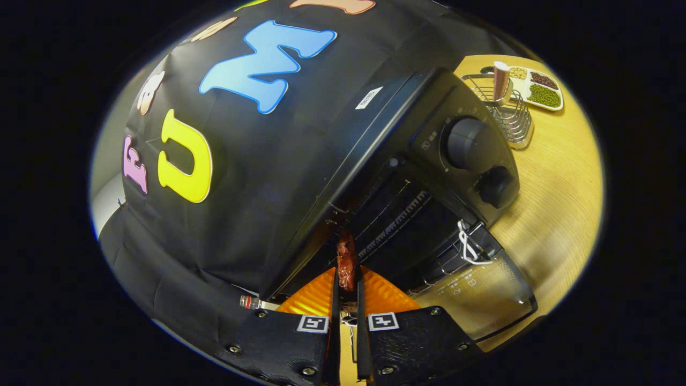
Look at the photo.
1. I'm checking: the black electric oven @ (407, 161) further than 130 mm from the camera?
no
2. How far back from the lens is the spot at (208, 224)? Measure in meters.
0.488 m
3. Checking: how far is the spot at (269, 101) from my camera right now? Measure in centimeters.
33.4 cm
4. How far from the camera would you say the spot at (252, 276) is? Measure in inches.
25.6 in
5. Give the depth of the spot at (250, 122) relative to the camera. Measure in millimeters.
344 mm
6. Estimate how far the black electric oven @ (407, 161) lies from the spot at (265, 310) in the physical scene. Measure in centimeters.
11.3 cm
